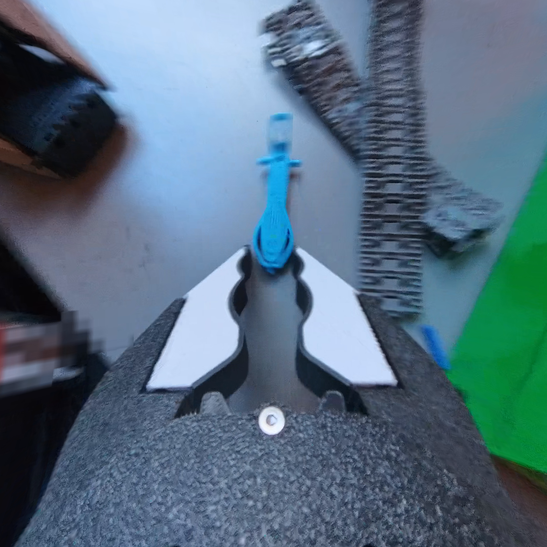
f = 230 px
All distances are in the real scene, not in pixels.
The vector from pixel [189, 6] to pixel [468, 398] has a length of 0.333 m.
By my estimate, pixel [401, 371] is 0.067 m from the camera.
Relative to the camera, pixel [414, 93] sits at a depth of 0.155 m.
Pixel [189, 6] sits 0.187 m from the camera.
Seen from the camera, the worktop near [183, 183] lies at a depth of 0.166 m.
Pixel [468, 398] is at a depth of 0.114 m.
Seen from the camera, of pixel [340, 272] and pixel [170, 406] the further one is pixel [340, 272].
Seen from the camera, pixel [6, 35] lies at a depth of 0.148 m.
